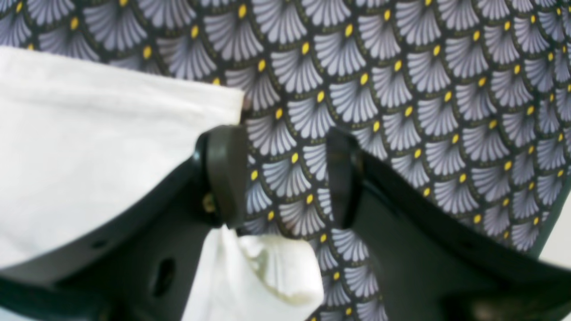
Query: What depth would a depth sensor at the camera report for the spot at pixel x=502, y=160? Report lengths in millimetres. Digits only.
Result: 168
Query: How far into the scene is the spot at pixel x=448, y=18, counting from the camera? Report lengths in millimetres. Digits only.
Result: 147
Query: How much distance separates the camera from the spot at pixel x=308, y=134? Report lengths in millimetres. Digits only.
Result: 148
Query: Say whether the spot at pixel x=281, y=97 is located less than 400 mm from the camera that shot this.
Result: yep
Query: Estimate how far from the lens the spot at pixel x=233, y=101 is. Report lengths in millimetres. Digits only.
Result: 137
Query: Give me the range from the camera to the spot at pixel x=84, y=148. Report lengths in millimetres. Digits only.
Result: 131
